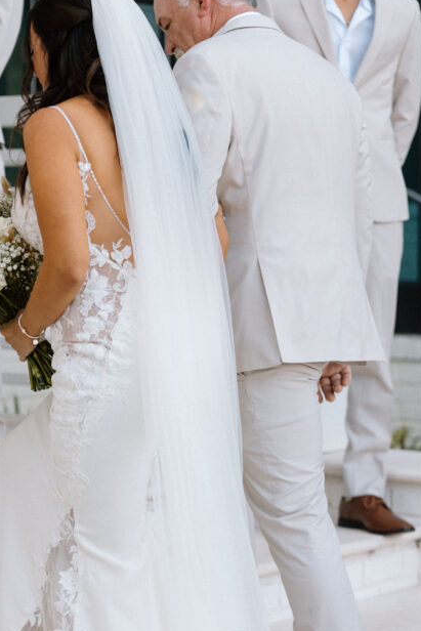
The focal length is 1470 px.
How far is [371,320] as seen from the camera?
3.12 metres

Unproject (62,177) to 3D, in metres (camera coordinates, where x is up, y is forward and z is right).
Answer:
(0.25, 2.62, -0.26)

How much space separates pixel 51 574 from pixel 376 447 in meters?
1.75

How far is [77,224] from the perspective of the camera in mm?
2635

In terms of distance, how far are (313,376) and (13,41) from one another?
5.34 feet

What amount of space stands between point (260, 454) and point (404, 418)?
175 inches

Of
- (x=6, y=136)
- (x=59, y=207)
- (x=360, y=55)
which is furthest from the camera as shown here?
(x=6, y=136)

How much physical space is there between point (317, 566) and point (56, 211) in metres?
0.88

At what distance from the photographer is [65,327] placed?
278 cm

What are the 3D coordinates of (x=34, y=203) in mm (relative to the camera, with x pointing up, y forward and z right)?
(205, 2688, -323)

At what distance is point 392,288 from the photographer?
431cm

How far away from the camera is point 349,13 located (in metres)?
4.24

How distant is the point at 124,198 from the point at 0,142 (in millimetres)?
1555

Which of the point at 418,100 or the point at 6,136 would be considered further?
the point at 6,136

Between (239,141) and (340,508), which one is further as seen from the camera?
(340,508)

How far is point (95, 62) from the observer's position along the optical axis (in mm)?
2713

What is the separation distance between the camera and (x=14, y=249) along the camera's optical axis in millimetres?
2872

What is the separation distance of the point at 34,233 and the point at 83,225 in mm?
199

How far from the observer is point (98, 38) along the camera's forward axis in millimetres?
2667

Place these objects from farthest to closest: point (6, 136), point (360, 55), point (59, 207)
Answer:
point (6, 136)
point (360, 55)
point (59, 207)

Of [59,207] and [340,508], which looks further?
[340,508]

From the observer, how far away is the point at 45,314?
2.75m

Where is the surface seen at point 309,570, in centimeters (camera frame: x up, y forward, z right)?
(-50, 290, 19)
